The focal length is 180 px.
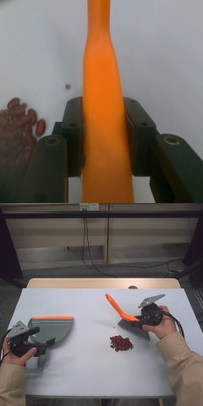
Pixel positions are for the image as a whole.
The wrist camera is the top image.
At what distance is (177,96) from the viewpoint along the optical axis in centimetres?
18.4

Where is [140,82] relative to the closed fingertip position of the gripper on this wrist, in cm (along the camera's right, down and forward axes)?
(4.0, -2.5, 7.6)

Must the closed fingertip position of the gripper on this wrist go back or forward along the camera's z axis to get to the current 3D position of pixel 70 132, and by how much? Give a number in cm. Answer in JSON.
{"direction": "back", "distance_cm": 3.7}

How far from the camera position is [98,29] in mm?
94

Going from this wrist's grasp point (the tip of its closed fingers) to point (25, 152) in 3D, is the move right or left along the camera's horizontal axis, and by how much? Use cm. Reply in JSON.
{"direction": "left", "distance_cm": 6.2}

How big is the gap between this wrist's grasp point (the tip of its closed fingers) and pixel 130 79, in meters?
0.087

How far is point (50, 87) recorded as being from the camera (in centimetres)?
18.1

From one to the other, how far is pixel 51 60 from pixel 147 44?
0.358 feet

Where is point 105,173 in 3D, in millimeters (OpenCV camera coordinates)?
(1, 29, 76)

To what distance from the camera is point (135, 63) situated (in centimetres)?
19.9

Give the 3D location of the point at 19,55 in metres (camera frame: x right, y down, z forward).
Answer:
(-0.092, -0.051, 0.197)

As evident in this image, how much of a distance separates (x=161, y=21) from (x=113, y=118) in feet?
0.617

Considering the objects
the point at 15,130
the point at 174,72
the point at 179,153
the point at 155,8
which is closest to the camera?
the point at 179,153

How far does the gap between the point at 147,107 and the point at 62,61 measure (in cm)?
10.0

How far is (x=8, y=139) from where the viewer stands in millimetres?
151

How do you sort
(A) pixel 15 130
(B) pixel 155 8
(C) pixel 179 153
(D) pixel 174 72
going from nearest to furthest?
(C) pixel 179 153 < (A) pixel 15 130 < (D) pixel 174 72 < (B) pixel 155 8

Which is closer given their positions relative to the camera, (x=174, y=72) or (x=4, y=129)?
(x=4, y=129)

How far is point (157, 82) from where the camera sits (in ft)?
0.624

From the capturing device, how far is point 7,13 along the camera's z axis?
225 millimetres

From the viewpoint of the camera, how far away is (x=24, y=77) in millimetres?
184

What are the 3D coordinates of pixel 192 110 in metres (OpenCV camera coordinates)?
(0.084, 0.008, 0.178)

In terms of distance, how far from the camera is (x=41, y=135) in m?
0.159

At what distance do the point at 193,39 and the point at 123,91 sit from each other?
0.355 feet

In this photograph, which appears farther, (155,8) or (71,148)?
(155,8)

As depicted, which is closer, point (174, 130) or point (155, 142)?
point (155, 142)

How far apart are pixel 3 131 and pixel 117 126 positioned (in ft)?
0.380

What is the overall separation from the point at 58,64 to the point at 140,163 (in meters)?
0.146
